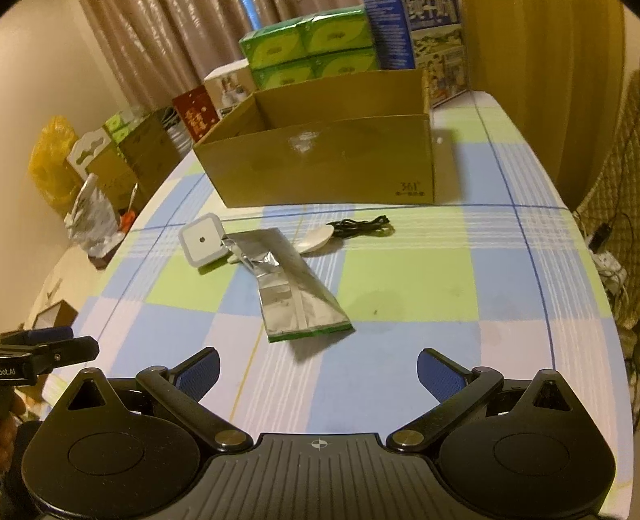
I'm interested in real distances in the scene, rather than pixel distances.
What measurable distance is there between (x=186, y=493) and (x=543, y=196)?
47.3 centimetres

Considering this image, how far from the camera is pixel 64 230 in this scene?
1.315 m

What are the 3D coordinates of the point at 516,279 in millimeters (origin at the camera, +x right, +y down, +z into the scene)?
(210, 17, 273)

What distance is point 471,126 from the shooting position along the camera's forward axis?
49.2 centimetres

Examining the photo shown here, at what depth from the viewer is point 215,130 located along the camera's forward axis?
44.4 centimetres

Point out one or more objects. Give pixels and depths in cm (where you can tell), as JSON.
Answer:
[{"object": "open cardboard box", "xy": [328, 160], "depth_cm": 36.9}, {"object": "silver foil pouch", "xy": [291, 285], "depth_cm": 28.8}, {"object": "white square night light", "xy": [202, 240], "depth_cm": 39.6}, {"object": "black cable", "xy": [360, 230]}]

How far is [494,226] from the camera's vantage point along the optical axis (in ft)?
1.072

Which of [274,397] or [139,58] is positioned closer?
[274,397]

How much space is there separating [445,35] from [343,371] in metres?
0.672

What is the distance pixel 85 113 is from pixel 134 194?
961 mm

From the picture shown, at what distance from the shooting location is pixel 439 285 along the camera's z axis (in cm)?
29.6

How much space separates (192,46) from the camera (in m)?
1.245

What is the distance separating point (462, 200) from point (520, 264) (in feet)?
0.408

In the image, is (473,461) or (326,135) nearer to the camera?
(473,461)

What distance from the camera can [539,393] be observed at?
0.204 ft

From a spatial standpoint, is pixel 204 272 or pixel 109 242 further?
pixel 109 242

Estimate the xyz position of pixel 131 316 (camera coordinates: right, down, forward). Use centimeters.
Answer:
(-28.5, 8.2, 38.7)

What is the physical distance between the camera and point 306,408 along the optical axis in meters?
0.246
